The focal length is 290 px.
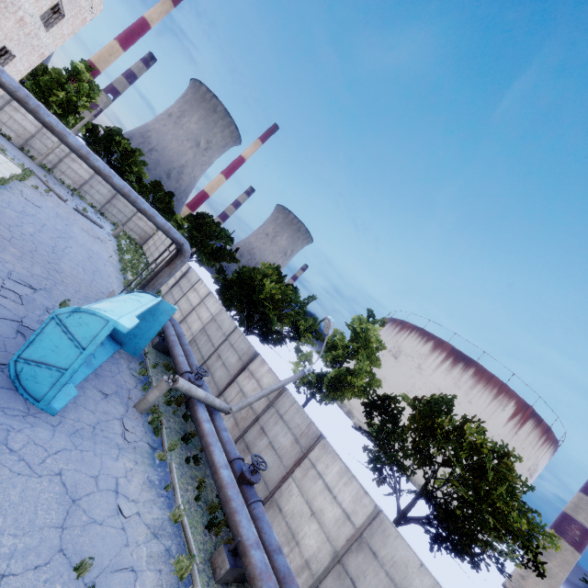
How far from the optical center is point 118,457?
805cm

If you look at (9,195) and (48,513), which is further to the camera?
(9,195)

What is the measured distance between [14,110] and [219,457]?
131ft

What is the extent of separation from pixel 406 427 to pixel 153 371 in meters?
11.7

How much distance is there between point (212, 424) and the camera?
456 inches

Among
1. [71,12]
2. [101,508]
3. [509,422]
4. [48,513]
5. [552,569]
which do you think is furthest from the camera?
[509,422]

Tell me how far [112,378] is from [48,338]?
12.6 feet

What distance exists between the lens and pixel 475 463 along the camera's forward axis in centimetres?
1152

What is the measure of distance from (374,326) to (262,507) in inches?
507

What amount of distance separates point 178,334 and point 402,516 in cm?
1420

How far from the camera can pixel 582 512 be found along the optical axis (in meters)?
44.8

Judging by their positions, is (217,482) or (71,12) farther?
(71,12)

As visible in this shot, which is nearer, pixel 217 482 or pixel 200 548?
pixel 200 548

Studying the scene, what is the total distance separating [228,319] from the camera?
61.4ft

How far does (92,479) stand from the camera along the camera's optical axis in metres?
6.94

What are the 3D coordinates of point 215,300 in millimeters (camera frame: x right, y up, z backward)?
(-5661, -497, -21188)

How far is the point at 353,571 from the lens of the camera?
837 cm

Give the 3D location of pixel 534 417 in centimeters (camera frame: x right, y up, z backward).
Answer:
(5404, -2779, -6612)

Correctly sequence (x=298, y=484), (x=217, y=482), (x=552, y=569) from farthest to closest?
(x=552, y=569), (x=298, y=484), (x=217, y=482)

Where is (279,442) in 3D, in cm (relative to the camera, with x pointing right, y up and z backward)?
(-58, -602, -1194)

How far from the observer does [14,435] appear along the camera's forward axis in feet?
20.9

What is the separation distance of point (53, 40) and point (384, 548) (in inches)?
1185

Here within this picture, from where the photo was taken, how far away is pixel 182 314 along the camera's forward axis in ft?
74.0
